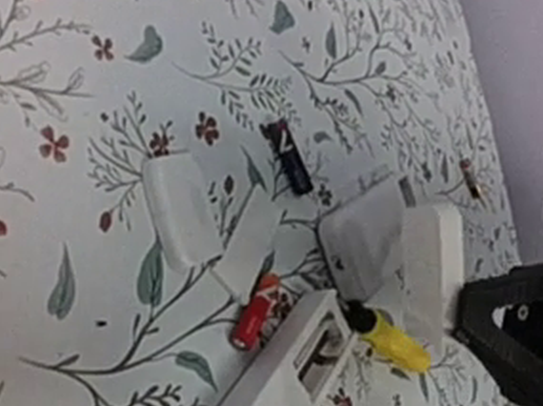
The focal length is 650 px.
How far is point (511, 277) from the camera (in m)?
0.247
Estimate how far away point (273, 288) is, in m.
0.311
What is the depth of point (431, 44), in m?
0.635
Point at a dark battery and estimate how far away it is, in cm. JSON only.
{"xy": [277, 132], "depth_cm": 34.5}
